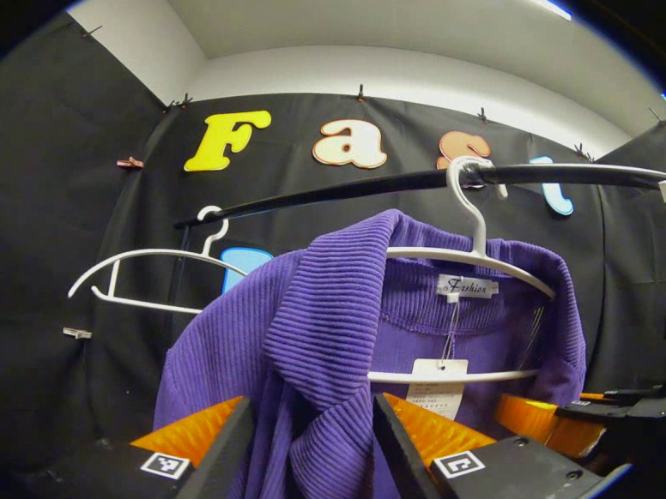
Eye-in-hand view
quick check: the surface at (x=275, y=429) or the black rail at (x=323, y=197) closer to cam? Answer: Should be the surface at (x=275, y=429).
